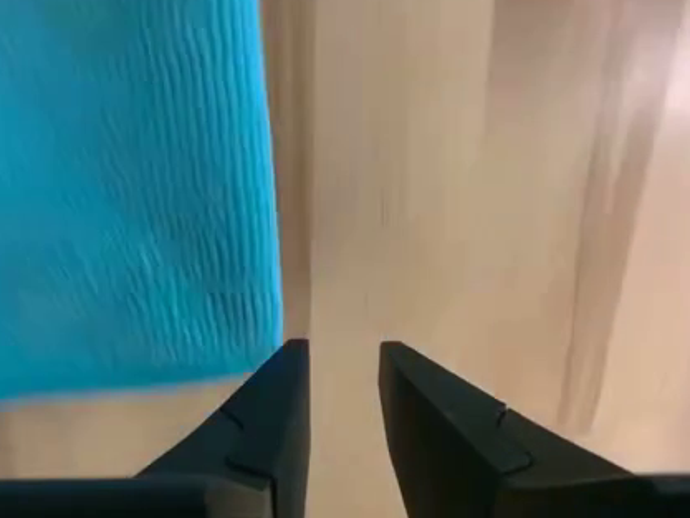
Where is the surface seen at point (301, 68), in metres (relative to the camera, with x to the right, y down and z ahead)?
(-0.010, -0.041, 0.117)

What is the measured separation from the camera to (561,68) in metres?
0.14

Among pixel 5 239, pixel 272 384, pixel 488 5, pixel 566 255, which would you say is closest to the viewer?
pixel 272 384

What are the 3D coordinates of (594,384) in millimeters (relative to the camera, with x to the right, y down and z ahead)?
(80, 41, 178)

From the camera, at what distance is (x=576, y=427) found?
18.1cm

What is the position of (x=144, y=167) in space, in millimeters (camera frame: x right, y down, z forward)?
(-42, -19, 110)

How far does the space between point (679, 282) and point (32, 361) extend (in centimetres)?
18.7

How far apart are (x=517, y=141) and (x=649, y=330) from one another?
85 millimetres

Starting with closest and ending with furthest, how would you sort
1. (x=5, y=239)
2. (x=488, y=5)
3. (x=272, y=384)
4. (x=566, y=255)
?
(x=272, y=384) → (x=5, y=239) → (x=488, y=5) → (x=566, y=255)

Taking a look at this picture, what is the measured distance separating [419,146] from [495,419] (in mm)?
76

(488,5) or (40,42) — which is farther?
(488,5)

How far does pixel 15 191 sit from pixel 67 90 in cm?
2.3

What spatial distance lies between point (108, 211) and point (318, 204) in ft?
0.15

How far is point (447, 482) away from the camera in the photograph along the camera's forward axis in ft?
0.24

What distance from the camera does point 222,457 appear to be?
59 mm

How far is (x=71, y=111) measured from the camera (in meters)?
0.10

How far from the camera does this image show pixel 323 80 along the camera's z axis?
11.9 centimetres

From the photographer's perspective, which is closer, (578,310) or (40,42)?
(40,42)

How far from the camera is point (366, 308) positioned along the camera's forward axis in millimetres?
140

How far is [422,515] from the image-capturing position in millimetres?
82

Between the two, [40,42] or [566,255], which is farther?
[566,255]

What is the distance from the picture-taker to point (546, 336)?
0.17m
